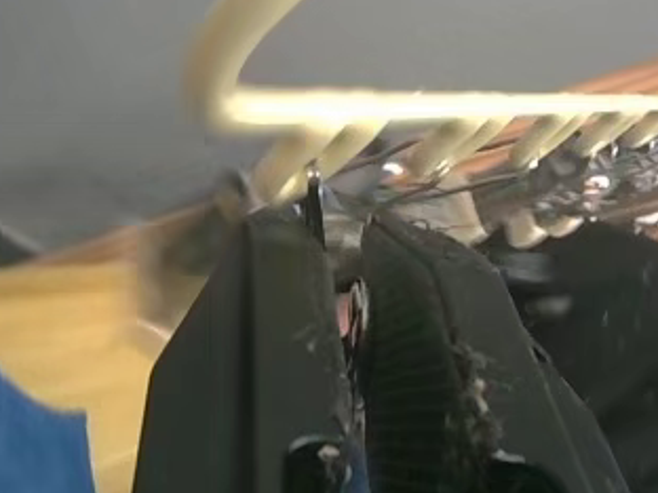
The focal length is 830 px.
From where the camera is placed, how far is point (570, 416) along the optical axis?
70 millimetres

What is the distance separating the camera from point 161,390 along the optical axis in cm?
7.0

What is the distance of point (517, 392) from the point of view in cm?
6.9

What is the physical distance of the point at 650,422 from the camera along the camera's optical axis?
1.013 m

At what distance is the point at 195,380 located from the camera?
6.8 centimetres

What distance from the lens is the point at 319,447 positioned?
63mm

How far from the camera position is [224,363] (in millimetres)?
68

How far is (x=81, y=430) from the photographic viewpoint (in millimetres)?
384

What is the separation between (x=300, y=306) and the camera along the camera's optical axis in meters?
0.073

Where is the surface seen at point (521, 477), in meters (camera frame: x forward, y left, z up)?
(0.064, -0.014, -0.017)
